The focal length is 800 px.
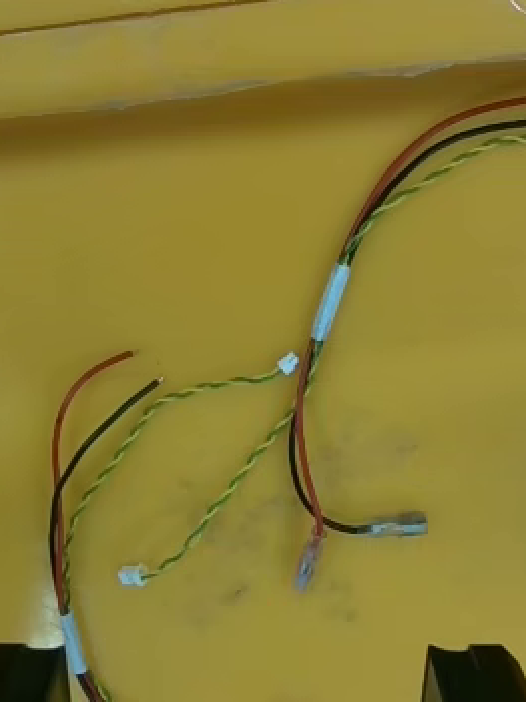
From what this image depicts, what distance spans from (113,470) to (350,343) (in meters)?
0.084

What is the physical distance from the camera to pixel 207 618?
0.268 m

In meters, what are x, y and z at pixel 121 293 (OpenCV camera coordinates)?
(-0.041, -0.017, 0.231)

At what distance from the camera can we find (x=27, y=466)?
0.250m

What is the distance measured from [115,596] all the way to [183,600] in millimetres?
22

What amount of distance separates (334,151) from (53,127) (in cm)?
7.8

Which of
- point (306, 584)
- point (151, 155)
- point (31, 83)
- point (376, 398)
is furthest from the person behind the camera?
point (306, 584)

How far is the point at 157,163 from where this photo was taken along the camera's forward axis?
21.8cm

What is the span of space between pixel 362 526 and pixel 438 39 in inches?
6.25

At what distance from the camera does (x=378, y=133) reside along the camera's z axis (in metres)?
0.216

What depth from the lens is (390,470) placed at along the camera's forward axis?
250 mm

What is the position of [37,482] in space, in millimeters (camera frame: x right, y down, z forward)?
(-71, 41, 252)

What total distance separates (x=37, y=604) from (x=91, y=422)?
0.228ft

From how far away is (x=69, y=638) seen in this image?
27.1 cm

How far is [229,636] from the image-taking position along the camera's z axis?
0.889 feet

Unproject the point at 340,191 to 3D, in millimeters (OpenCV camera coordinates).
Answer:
(22, -45, 221)

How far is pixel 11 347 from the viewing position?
0.776 ft

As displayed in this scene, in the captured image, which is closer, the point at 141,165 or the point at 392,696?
the point at 141,165

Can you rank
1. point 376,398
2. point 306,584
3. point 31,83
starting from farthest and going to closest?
point 306,584
point 376,398
point 31,83

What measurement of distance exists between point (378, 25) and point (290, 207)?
8.1cm

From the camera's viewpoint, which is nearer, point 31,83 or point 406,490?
point 31,83

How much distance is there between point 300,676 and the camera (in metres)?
0.277

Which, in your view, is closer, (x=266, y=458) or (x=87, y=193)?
(x=87, y=193)
